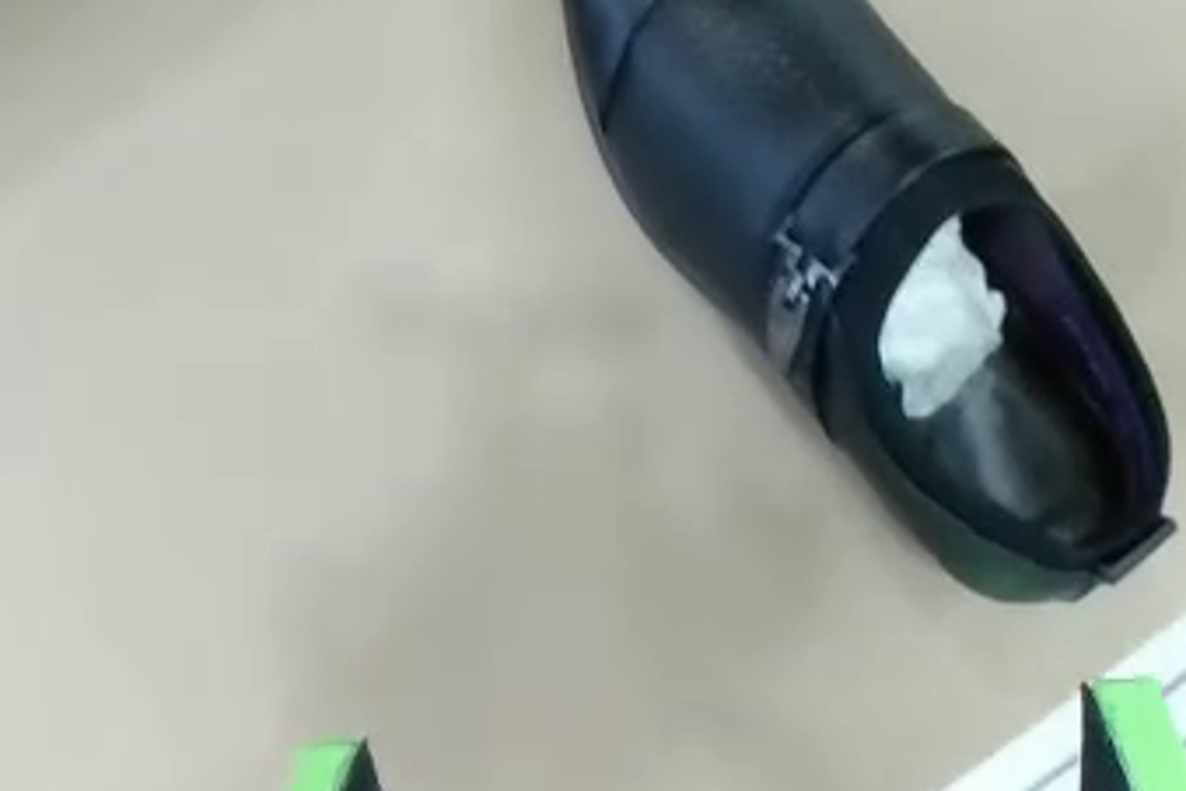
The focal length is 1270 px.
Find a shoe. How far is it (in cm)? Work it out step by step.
Location: (795, 162)
Edge pixels: (721, 309), (953, 106)
Span in the image = √((953 - 721)² + (309 - 106)²) = 308 px
Real span ≈ 8.7 cm
Distance = focal length × real span / span in the image = 1270 × 8.7 / 308 = 35.9 cm
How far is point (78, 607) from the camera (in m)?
0.366
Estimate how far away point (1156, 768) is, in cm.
11.6
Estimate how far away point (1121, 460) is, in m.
0.346
